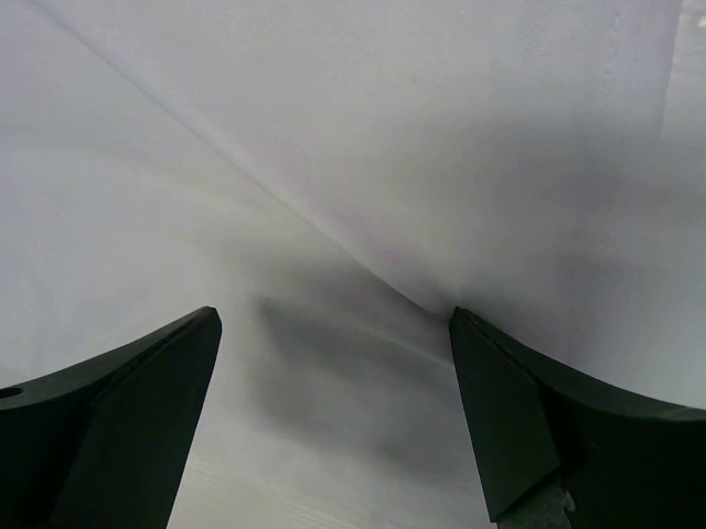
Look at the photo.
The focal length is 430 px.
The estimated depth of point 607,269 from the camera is 12.9 cm.
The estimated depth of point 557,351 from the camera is 14.2 cm.
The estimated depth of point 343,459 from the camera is 18.7 cm.
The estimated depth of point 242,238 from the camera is 16.3 cm.
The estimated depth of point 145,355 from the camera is 9.9 cm.
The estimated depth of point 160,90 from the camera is 15.2 cm.
